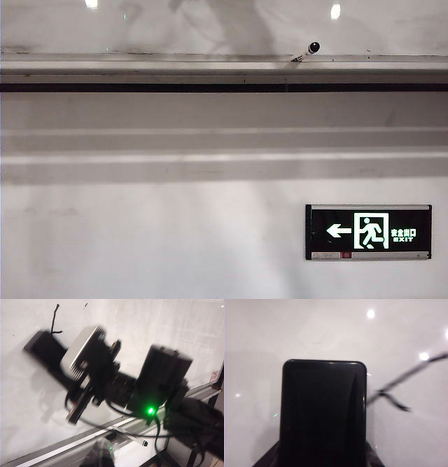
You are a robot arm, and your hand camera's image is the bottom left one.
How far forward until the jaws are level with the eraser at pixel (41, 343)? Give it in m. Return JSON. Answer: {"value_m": 0.211}
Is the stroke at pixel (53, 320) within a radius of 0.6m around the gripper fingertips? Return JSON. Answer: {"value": true}
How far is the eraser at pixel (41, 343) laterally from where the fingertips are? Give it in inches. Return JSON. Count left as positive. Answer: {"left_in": 4.8}
